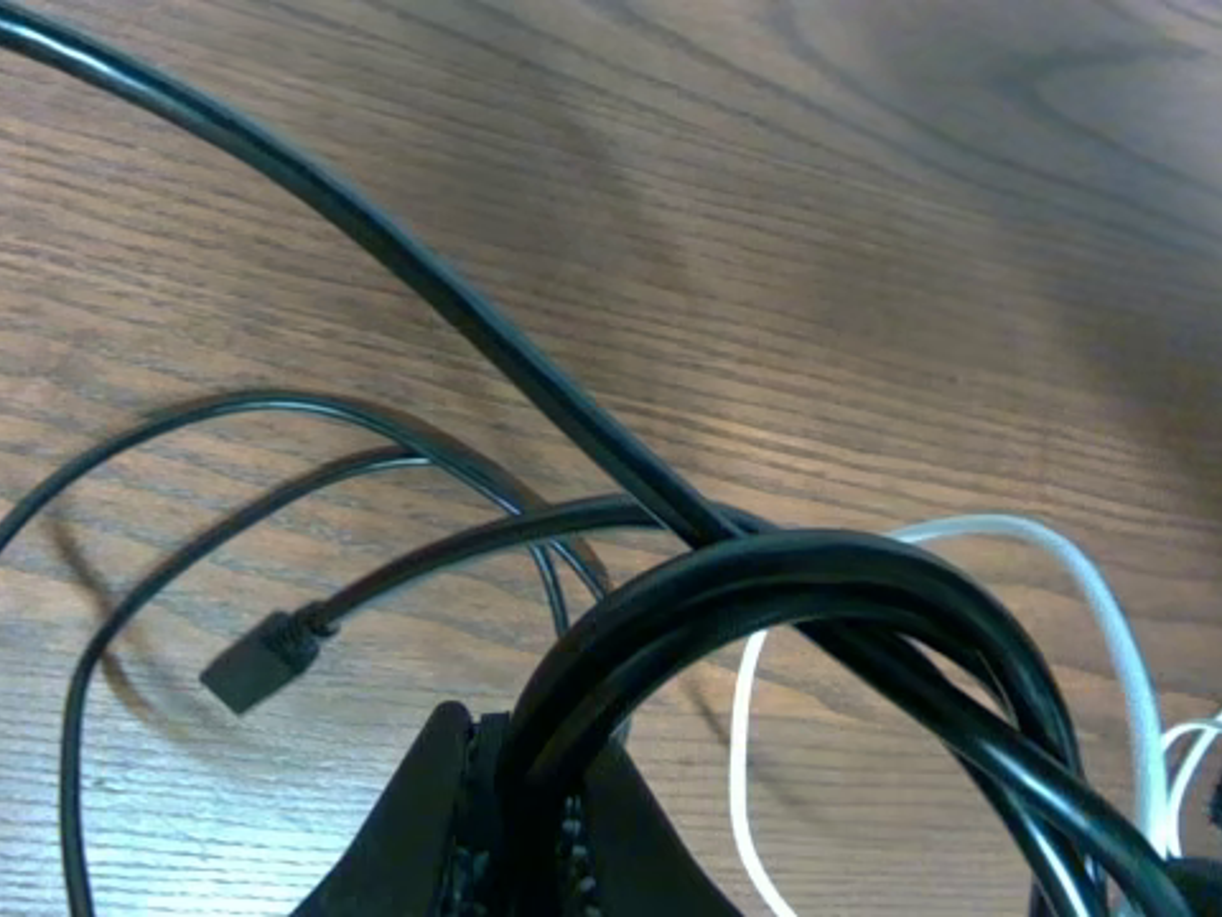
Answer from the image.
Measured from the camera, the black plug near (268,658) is 22.7 cm away.
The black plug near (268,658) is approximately 1.8 cm in width.
